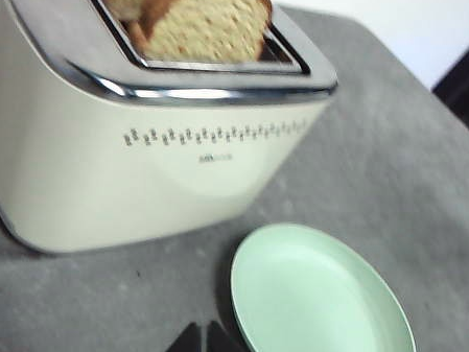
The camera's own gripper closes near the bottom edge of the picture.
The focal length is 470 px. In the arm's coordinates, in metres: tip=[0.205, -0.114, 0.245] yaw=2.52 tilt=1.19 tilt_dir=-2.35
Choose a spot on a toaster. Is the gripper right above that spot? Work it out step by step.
Toaster: pixel (124, 159)
Where the gripper would land: below the picture
Gap right in the picture ≈ -0.021 m
Gap up in the picture ≈ 0.179 m
Picture right, in the arm's axes = (cos(yaw), sin(yaw)) = (cos(2.52), sin(2.52)) = (-0.813, 0.582)
Picture up, in the arm's axes = (-sin(yaw), cos(yaw)) = (-0.582, -0.813)
Move = gap right · picture right + gap up · picture up = -0.021 · (-0.813, 0.582) + 0.179 · (-0.582, -0.813) = (-0.087, -0.158) m
New position = tip + move = (0.205, -0.114) + (-0.087, -0.158) = (0.118, -0.272) m
Length of the move = √((-0.087)² + (-0.158)²) = 0.180 m
Lined up (within 0.02 m)? 0.180 ≥ 0.02, so no
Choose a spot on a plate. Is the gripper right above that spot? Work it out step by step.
Plate: pixel (321, 320)
Where the gripper would land: below the picture
Gap right in the picture ≈ 0.212 m
Gap up in the picture ≈ 0.201 m
Picture right, in the arm's axes = (cos(yaw), sin(yaw)) = (cos(2.52), sin(2.52)) = (-0.813, 0.582)
Picture up, in the arm's axes = (-sin(yaw), cos(yaw)) = (-0.582, -0.813)
Move = gap right · picture right + gap up · picture up = 0.212 · (-0.813, 0.582) + 0.201 · (-0.582, -0.813) = (-0.289, -0.040) m
New position = tip + move = (0.205, -0.114) + (-0.289, -0.040) = (-0.084, -0.154) m
Length of the move = √((-0.289)² + (-0.040)²) = 0.292 m
Lined up (within 0.02 m)? 0.292 ≥ 0.02, so no
